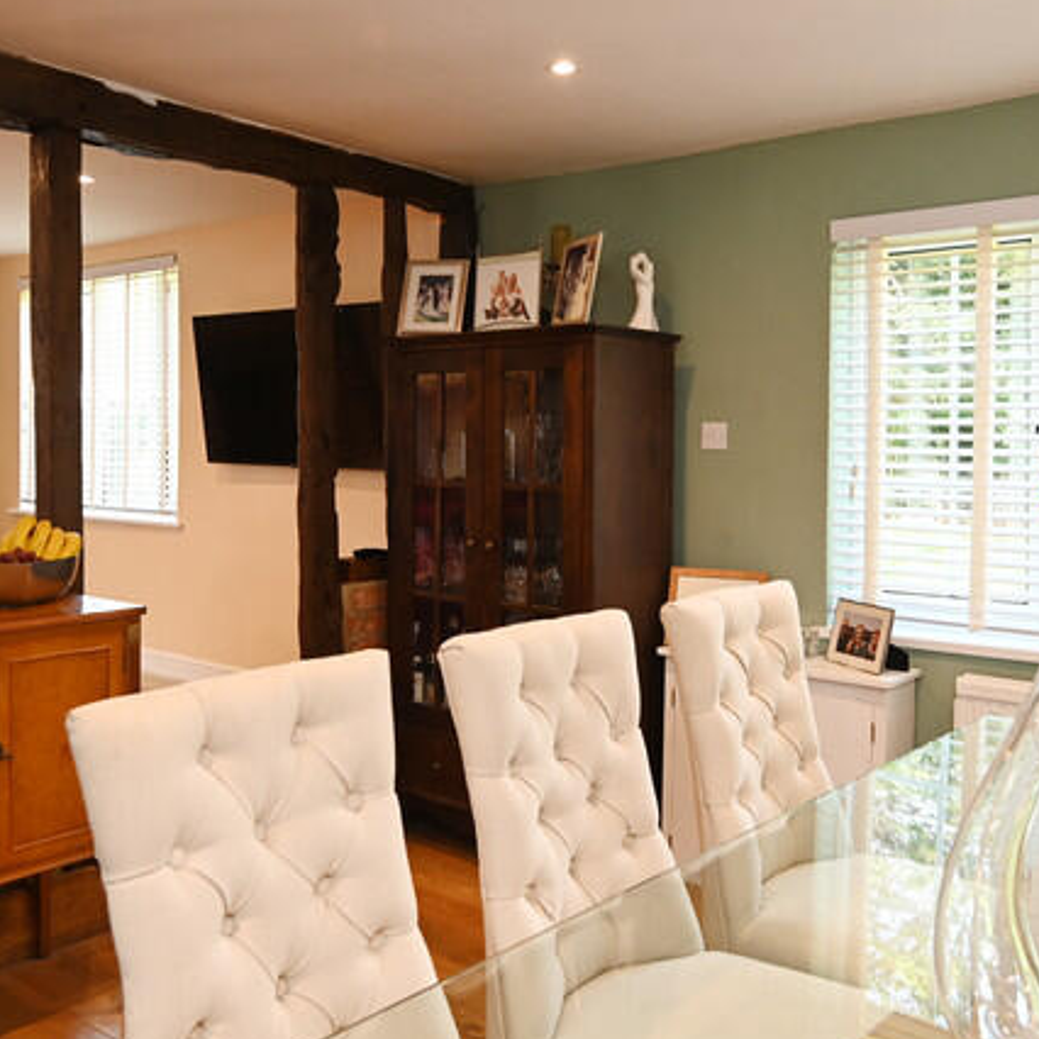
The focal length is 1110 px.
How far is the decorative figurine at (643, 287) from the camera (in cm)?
376.0
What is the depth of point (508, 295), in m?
3.880
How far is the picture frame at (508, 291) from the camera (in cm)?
390.0
